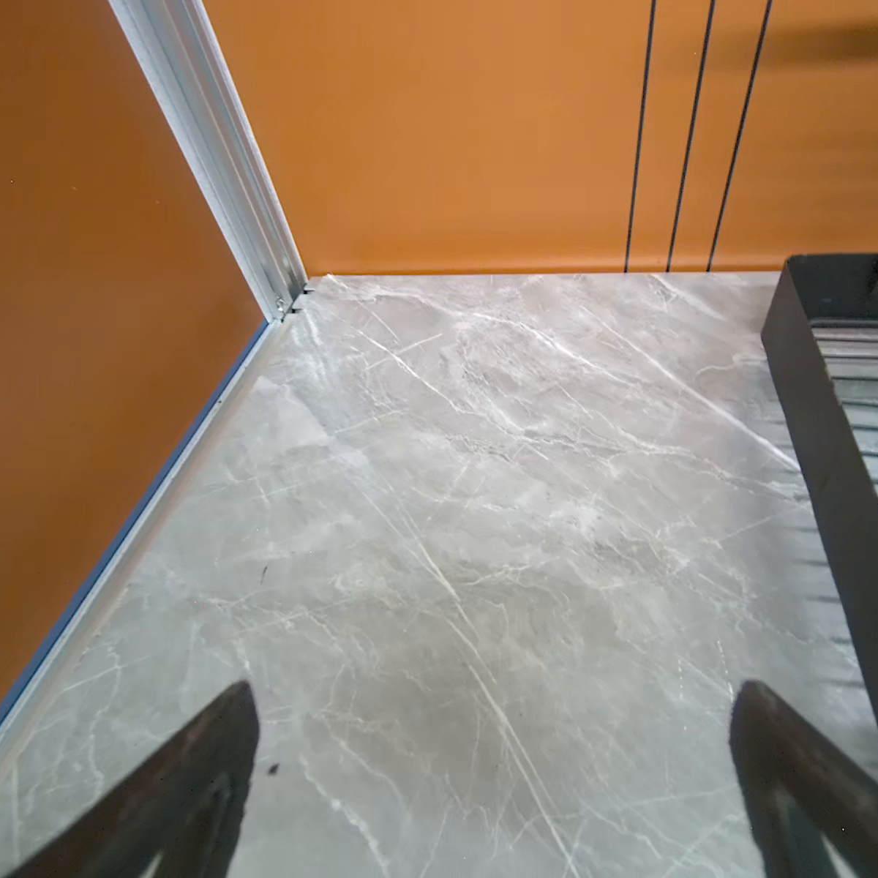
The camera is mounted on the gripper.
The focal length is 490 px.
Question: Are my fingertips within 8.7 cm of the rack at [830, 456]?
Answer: No

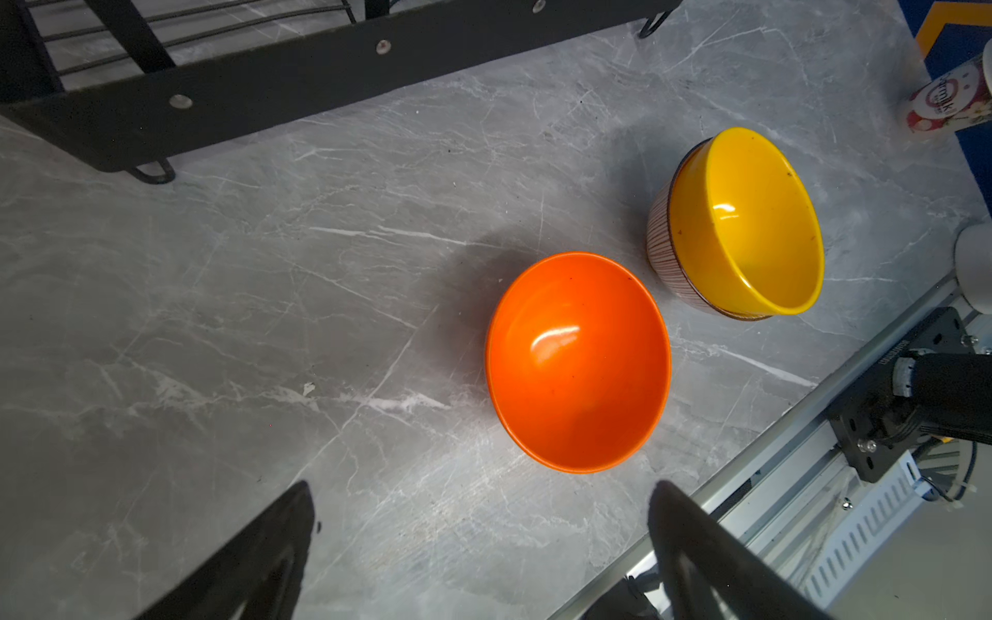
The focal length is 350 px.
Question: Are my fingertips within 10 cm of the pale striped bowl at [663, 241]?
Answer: No

